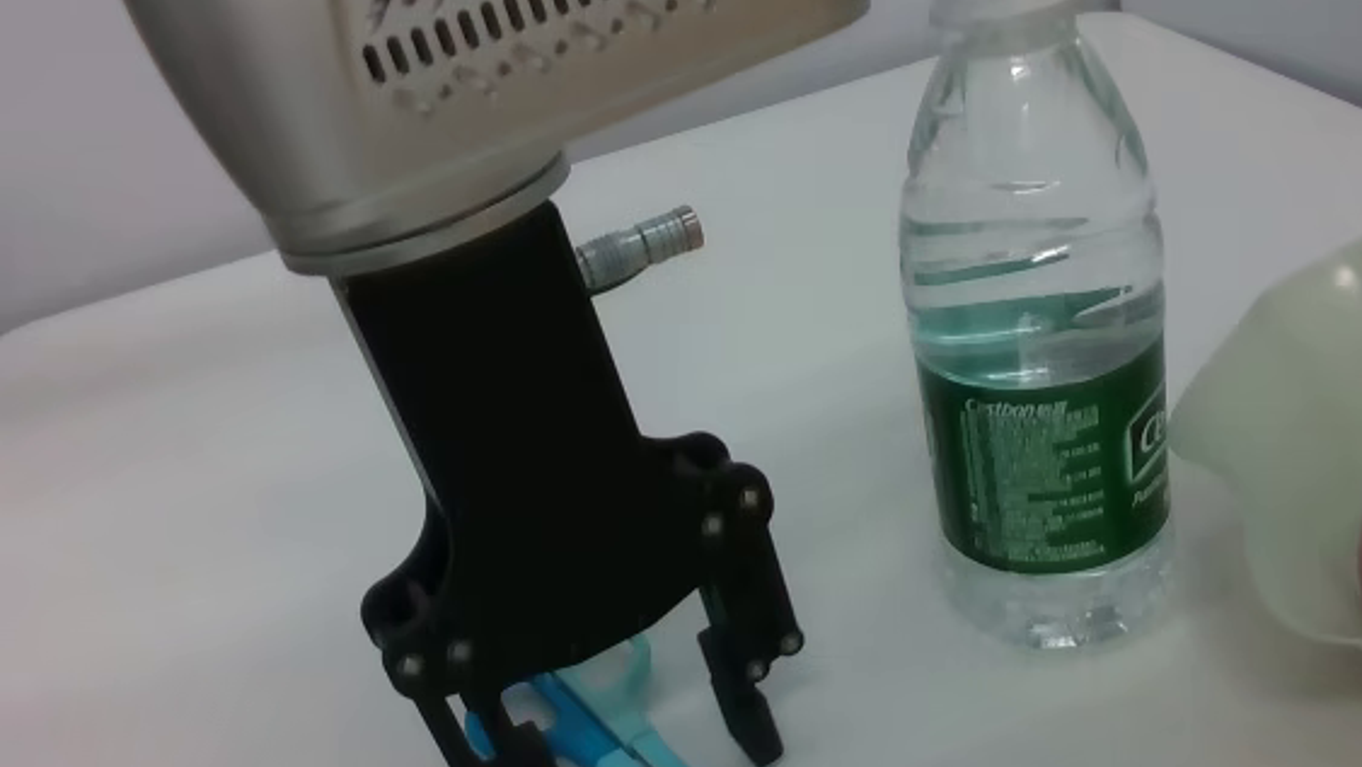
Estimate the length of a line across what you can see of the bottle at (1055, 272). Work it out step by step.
Real span ≈ 5.8 cm
Endpoints: (900, 281), (1161, 267)
Apparent span = √((1161 − 900)² + (281 − 267)²) = 261 px
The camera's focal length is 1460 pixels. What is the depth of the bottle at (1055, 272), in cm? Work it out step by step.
Distance = focal length × real span ÷ apparent span = 1460 × 5.8 ÷ 261 = 32.4 cm
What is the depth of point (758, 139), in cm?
72.8
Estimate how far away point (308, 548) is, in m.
0.483
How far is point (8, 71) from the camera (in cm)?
65.1
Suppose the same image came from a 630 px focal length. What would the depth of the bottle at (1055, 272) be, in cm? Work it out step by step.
Distance = focal length × real span ÷ apparent span = 630 × 5.8 ÷ 261 = 14.0 cm
